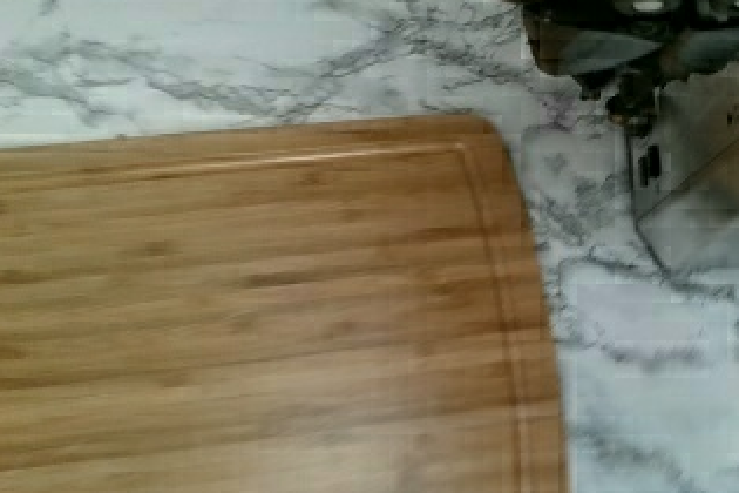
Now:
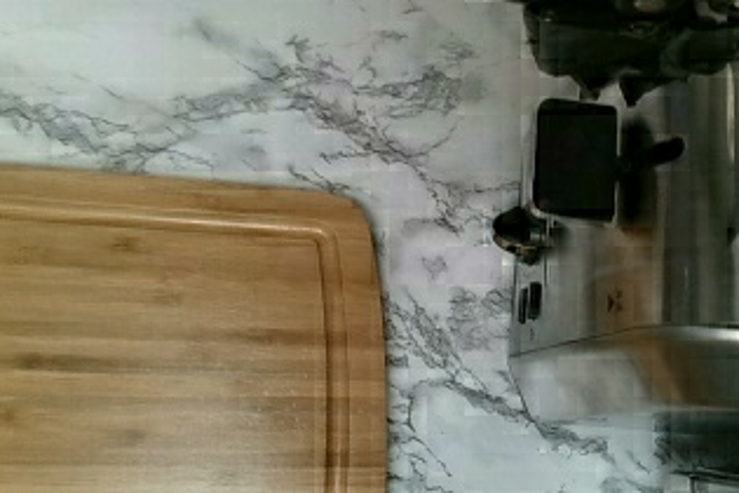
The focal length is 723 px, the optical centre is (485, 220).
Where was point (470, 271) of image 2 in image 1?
[587, 162]
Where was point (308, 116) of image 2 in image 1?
[427, 57]
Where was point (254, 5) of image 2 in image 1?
out of view
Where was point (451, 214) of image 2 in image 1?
[562, 117]
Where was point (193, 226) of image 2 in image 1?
[358, 157]
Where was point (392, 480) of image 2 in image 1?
[555, 342]
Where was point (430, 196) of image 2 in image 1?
[541, 105]
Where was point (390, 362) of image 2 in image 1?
[535, 248]
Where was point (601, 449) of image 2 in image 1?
[730, 295]
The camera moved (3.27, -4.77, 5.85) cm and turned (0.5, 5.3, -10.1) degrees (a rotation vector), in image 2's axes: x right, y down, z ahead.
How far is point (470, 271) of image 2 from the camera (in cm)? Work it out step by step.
In image 1: (587, 162)
Lens distortion: small
Corrected for the turn = (587, 162) rotated by (-0.5, -5.3, 10.1) degrees = (528, 182)
Disparity in y = 182 - 271 = -89 px
Pixels from centre = 182 - 220 = -38 px
Depth = (focal length * move down - pixels from centre * move ahead) / disparity = (723 * (-4.77) - (-38) * 5.85) / (-89) = (-3448.71 - (-222.3)) / (-89) = -3226.41 / (-89) = 36.3 cm
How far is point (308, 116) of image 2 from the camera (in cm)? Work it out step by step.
In image 1: (427, 57)
Lens distortion: small
Corrected for the turn = (427, 57) rotated by (-0.5, -5.3, 10.1) degrees = (389, 48)
Disparity in x = 389 - 308 = 81 px
Pixels from centre = 389 - 485 = -96 px
Depth = (focal length * move right - pixels from centre * move ahead) / disparity = (723 * 3.27 - (-96) * 5.85) / 81 = (2364.21 - (-561.6)) / 81 = 2925.81 / 81 = 36.1 cm
